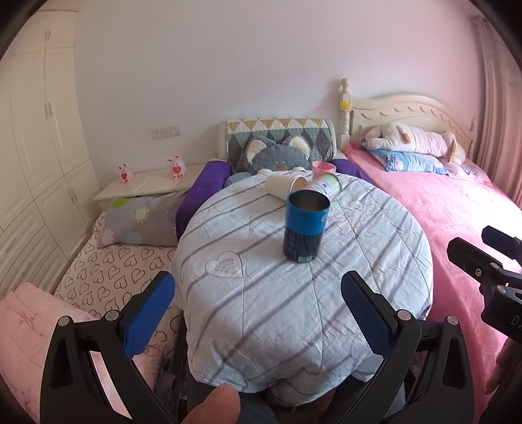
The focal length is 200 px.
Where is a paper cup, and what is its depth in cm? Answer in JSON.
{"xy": [280, 186], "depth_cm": 47.5}
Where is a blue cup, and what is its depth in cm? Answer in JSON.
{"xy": [301, 237], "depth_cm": 30.2}
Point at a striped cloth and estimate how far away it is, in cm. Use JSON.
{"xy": [270, 321], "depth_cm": 24.9}
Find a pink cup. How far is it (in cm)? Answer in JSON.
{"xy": [319, 168], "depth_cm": 54.3}
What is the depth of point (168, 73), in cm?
109.1
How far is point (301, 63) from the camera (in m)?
1.044
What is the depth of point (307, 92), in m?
1.163
